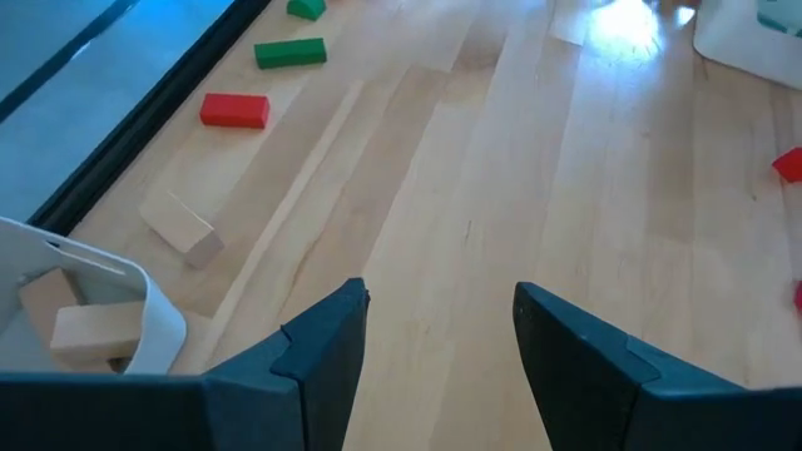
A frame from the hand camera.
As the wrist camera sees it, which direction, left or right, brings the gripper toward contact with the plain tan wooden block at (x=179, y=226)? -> left
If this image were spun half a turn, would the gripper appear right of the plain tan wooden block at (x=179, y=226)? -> no
